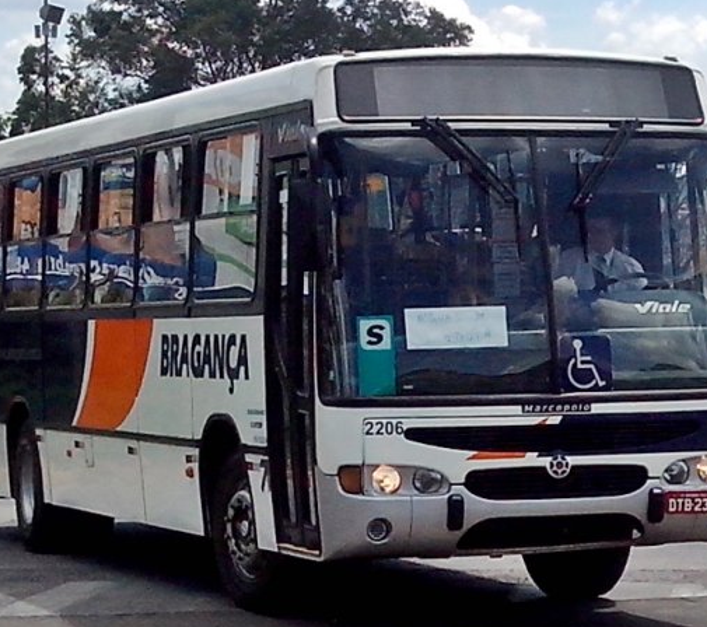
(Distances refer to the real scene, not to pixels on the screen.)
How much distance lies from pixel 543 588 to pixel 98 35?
175 feet

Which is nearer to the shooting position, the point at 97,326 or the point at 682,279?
the point at 682,279

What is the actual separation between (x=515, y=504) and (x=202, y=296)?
108 inches

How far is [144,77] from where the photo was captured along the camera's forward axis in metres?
64.3

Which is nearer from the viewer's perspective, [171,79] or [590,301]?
[590,301]

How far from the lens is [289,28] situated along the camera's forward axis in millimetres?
64543

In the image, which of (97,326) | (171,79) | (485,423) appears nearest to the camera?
(485,423)

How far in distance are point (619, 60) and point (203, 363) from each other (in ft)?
10.3

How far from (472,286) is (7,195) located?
6.84 metres

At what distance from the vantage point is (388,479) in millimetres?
10926

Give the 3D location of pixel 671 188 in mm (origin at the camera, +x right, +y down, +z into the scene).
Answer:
(1793, -707, 11597)

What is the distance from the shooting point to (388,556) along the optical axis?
1101 centimetres

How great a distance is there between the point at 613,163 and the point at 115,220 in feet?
14.0

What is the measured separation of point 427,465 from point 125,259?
12.7 feet

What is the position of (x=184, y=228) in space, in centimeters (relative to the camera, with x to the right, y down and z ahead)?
(-108, -54, 1309)

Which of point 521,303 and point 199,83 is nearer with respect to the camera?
point 521,303

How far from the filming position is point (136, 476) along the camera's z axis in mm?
14106

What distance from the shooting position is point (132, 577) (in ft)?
47.9

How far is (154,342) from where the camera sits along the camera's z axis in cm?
1358

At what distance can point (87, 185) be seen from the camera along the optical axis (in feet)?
49.3

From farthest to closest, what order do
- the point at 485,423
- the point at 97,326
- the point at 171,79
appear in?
the point at 171,79
the point at 97,326
the point at 485,423

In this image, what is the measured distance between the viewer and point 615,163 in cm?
1148

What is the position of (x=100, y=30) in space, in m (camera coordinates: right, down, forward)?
(-7.99, -8.94, 64.77)
